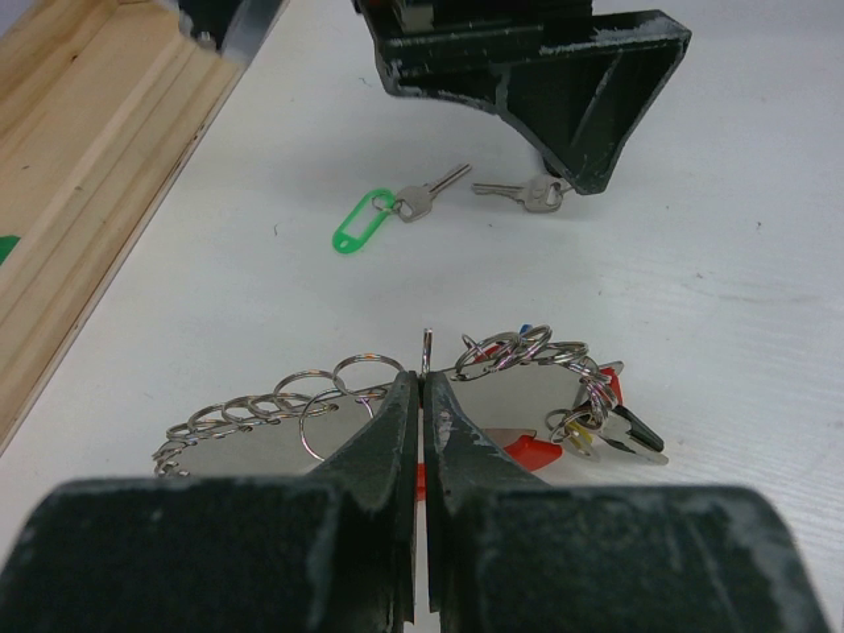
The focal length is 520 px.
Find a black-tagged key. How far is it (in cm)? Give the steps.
Location: (525, 194)
Edge pixels: (475, 193), (565, 193)
Size in the image = 565 - 475 = 90 px
Physical size: about 5.0 cm
Depth = focal length * physical size / size in the image = 520 * 5.0 / 90 = 28.9 cm
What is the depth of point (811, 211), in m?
0.237
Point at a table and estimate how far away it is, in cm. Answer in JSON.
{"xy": [739, 303], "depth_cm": 22.6}
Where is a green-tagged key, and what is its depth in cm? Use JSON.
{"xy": [396, 209], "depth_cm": 30.4}
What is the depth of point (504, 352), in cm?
15.0
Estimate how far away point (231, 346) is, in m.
0.289
